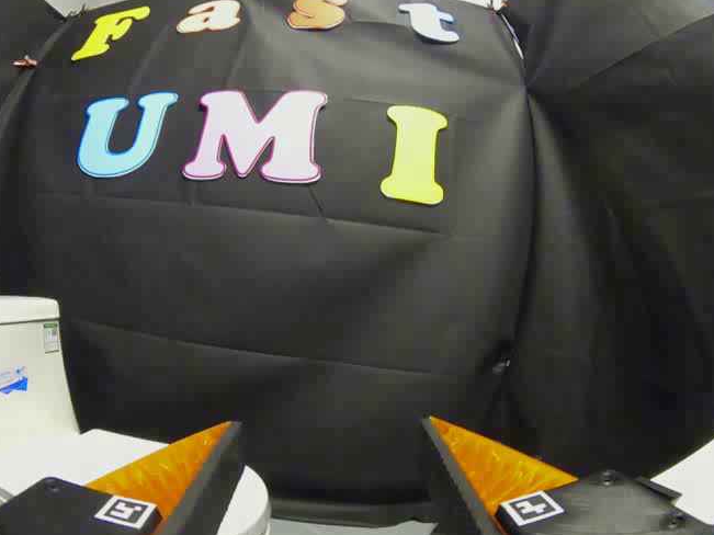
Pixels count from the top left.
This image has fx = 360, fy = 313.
Give me the depth of the spot at (597, 362). I need it in cm.
About 71.8 centimetres from the camera.
How far is the spot at (225, 385) from me, looking through this camera? I need it in cm.
Close to 80.2 centimetres.
distance camera the spot at (383, 160)
I need it in cm.
The depth is 90.1 centimetres.
What distance is the spot at (530, 202) from the camera at? I need it in cm.
Its depth is about 93.7 centimetres.
